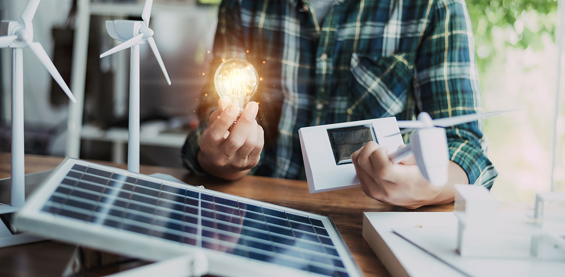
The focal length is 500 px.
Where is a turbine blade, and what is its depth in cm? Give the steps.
Position in the image: (467, 118)
Edges: (434, 123), (516, 108)
Span in pixels = √((516 − 434)² + (123 − 108)²) = 83 px
Actual span ≈ 9.2 cm
Depth = focal length × actual span / span in pixels = 500 × 9.2 / 83 = 55.4 cm
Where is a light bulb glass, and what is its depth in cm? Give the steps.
Position in the image: (236, 82)
Edges: (237, 58), (239, 112)
Span in pixels = √((239 − 237)² + (112 − 58)²) = 54 px
Actual span ≈ 7.9 cm
Depth = focal length × actual span / span in pixels = 500 × 7.9 / 54 = 73.1 cm
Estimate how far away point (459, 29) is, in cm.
106.3
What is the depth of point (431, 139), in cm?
50.4
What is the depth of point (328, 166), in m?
0.702
